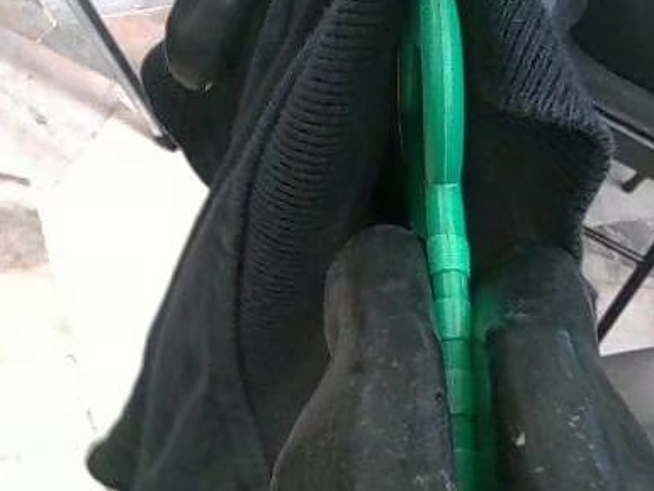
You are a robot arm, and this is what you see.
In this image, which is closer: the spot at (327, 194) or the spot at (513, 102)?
the spot at (513, 102)
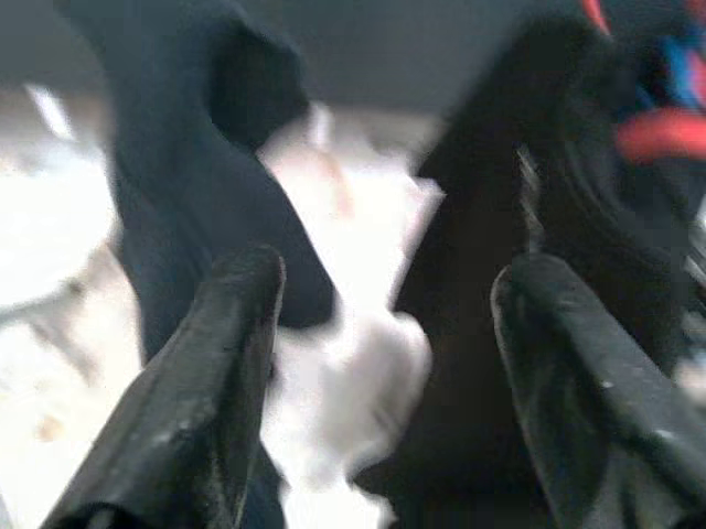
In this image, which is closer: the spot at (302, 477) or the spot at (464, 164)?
the spot at (464, 164)
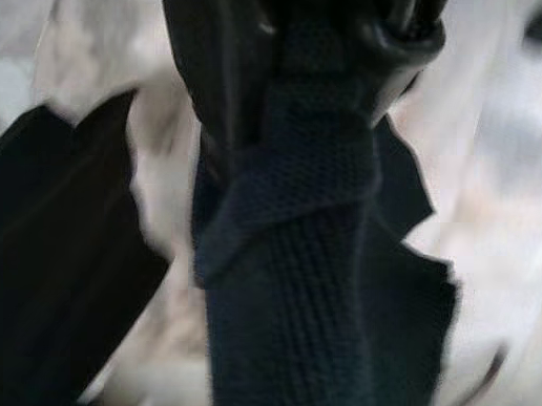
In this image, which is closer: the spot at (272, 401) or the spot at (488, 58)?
the spot at (272, 401)
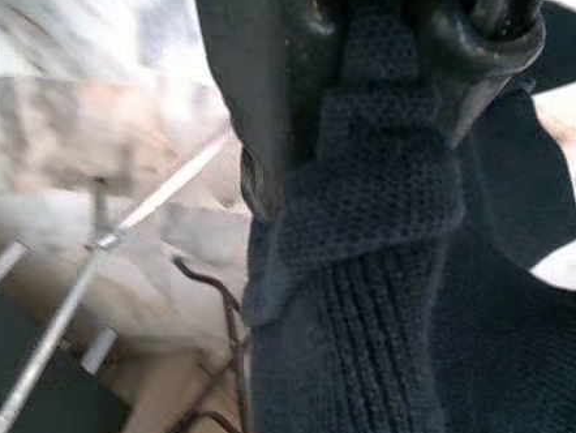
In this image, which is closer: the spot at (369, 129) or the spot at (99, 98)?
the spot at (369, 129)
